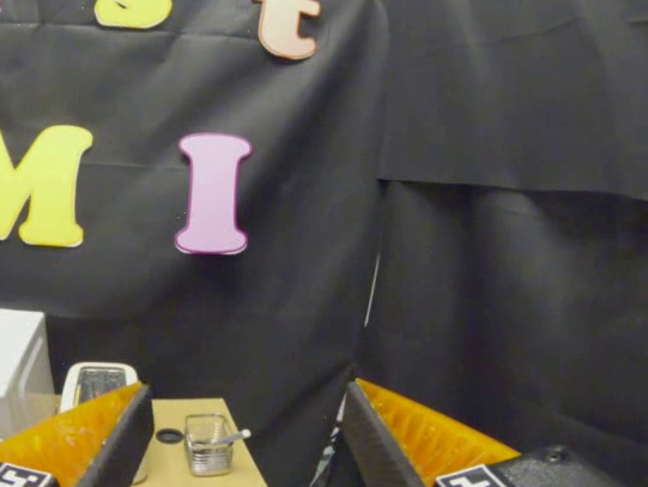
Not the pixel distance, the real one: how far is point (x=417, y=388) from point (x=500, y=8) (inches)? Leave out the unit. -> 39.6
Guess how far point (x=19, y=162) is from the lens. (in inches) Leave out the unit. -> 24.3
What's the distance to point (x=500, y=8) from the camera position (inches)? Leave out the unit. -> 25.3
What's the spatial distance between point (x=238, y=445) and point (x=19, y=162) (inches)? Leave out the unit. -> 32.1
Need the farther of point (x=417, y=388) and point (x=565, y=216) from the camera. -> point (x=417, y=388)
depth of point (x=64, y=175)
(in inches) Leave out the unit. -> 26.7
